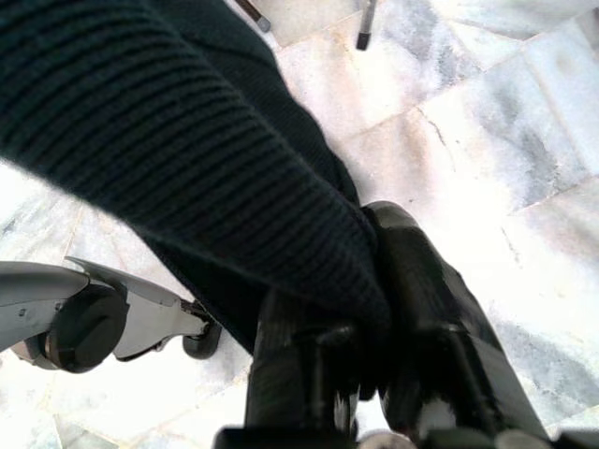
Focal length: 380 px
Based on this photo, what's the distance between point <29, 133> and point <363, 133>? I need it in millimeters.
733 millimeters
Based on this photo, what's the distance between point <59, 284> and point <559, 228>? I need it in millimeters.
754 millimeters
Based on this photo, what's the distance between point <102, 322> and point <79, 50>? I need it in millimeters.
376 millimeters
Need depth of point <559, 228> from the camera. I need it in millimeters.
667 millimeters
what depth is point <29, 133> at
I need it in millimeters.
64 millimeters
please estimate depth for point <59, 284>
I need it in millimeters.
344 millimeters
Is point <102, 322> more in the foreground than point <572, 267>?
yes
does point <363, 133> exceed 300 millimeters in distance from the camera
yes
